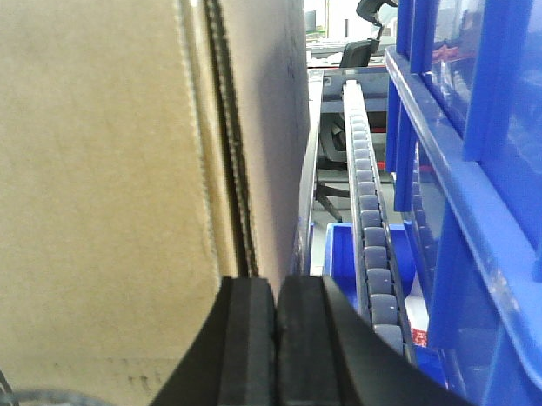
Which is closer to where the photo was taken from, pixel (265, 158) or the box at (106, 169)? The box at (106, 169) is nearer.
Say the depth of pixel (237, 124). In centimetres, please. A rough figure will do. Approximately 14 centimetres.
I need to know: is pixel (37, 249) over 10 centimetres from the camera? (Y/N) Y
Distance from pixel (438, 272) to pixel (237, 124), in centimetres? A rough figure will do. Approximately 20 centimetres.
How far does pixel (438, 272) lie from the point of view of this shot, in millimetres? I'd estimate 288 millimetres.
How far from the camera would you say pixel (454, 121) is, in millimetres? It's about 298 millimetres away.
